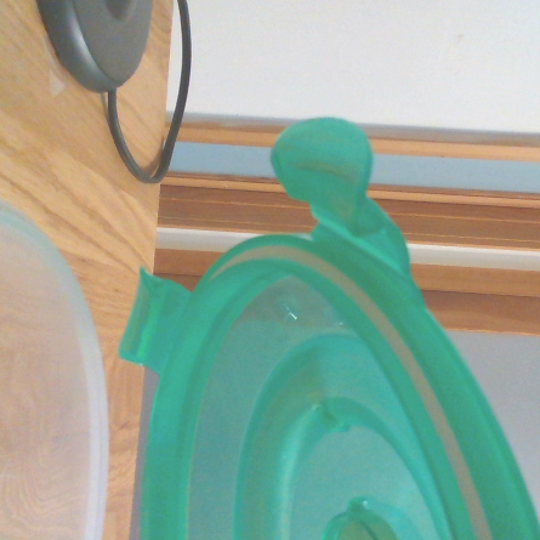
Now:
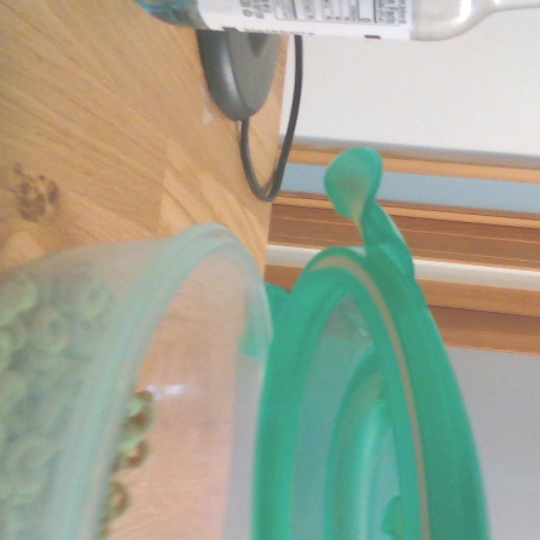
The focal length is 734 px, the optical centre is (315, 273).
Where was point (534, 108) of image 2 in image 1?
[444, 79]
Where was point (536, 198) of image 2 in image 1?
[459, 173]
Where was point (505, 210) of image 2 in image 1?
[429, 186]
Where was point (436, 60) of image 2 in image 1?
[339, 28]
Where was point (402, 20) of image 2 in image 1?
out of view
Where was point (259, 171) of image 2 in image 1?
[138, 150]
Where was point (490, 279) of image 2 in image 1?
[417, 256]
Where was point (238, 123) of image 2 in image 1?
[103, 95]
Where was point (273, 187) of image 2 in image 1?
[160, 167]
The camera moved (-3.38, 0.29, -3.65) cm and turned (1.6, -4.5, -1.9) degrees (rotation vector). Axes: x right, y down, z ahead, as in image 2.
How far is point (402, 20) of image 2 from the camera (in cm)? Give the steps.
In image 1: out of view, so can't triangulate
Depth ≈ 27.1 cm
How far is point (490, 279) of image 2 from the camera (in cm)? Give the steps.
In image 1: (417, 256)
Lens distortion: small
Without the rotation = (417, 256) rotated by (-1.6, 4.5, 1.9) degrees = (477, 281)
Parallax in x = 477 − 490 = -13 px
Pixels from centre = 477 − 315 = 162 px
Depth = (focal length × move right − pixels from centre × move ahead) ÷ parallax = (734 × (-3.38) − 162 × (-3.65)) ÷ (-13) = (-2480.92 − (-591.3)) ÷ (-13) = -1889.62 ÷ (-13) = 145.4 cm
